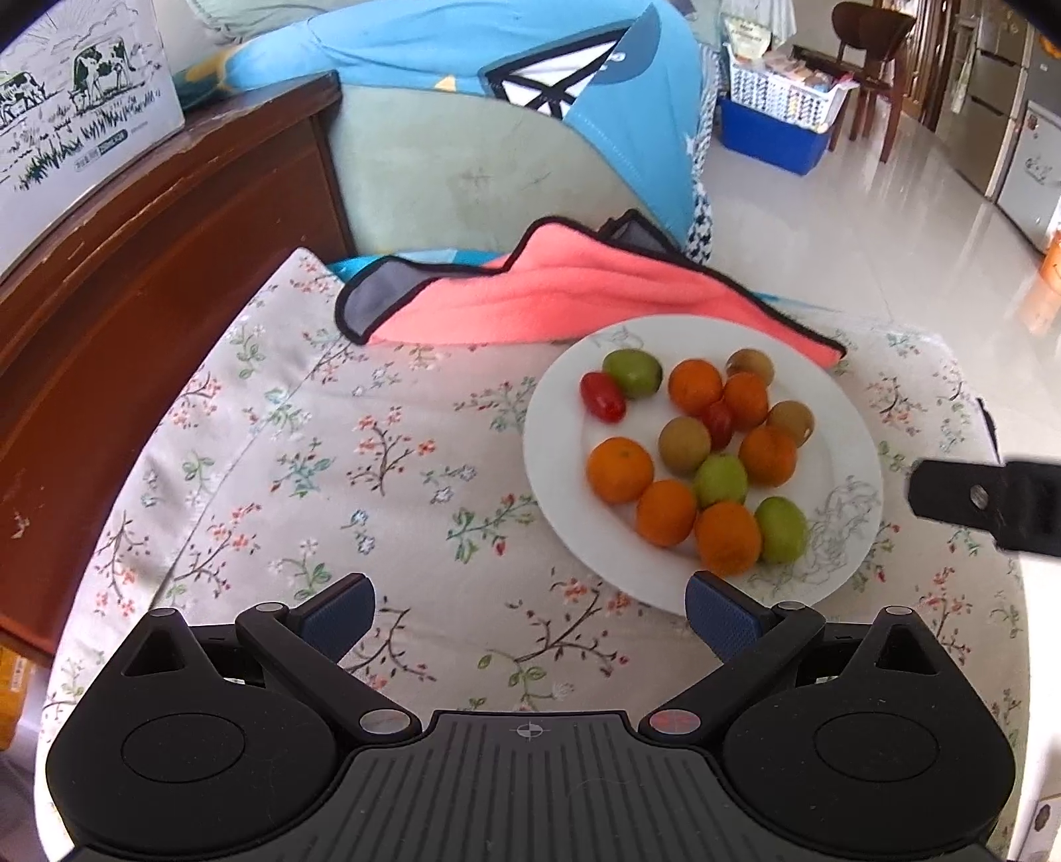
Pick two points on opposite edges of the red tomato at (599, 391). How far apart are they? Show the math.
Real span ≈ 3.1 cm
Edge pixels: (589, 372), (616, 422)
Span in the image = √((616 − 589)² + (422 − 372)²) = 57 px
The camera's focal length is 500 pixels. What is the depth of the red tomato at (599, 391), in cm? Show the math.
Distance from the camera = focal length × real span ÷ span in the image = 500 × 3.1 ÷ 57 = 27.2 cm
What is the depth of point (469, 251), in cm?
41.6
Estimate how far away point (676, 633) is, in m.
0.204
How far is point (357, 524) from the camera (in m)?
0.244
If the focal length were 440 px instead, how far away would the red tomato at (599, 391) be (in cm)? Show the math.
Distance from the camera = focal length × real span ÷ span in the image = 440 × 3.1 ÷ 57 = 23.9 cm
